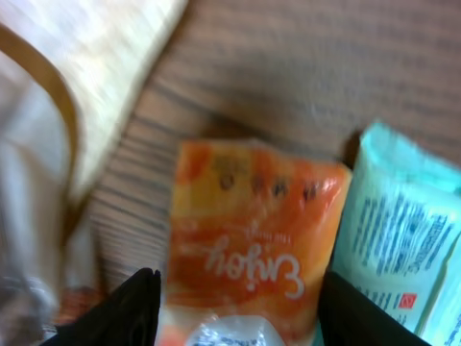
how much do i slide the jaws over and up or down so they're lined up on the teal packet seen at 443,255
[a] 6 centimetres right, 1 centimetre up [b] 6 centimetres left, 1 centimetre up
a
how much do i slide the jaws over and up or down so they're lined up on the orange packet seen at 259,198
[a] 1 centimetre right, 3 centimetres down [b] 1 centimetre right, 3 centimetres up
b
